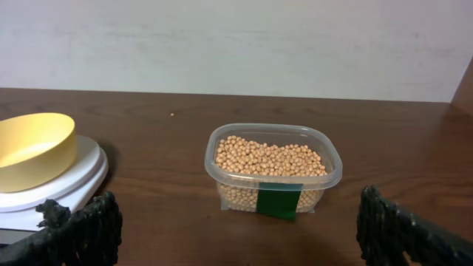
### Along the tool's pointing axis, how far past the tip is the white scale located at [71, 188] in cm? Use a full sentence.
The approach-axis offset between the TCP and the white scale located at [71, 188] is 15.9 cm.

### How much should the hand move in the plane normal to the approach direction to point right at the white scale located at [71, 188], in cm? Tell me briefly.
Go 19.8 cm left and 11.1 cm down.

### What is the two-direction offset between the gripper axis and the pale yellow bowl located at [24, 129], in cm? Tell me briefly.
Move the gripper 28.4 cm left and 5.9 cm down.

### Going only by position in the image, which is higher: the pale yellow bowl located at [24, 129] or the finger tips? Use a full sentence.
The pale yellow bowl located at [24, 129] is higher in the image.

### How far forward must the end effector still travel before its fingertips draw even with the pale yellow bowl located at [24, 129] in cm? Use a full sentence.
Counting only the direction the gripper points, the pale yellow bowl located at [24, 129] is ahead of the jaw tips by 21.8 cm.

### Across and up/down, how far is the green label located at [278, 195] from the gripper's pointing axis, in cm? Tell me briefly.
Shift 4.8 cm right and 10.4 cm down.

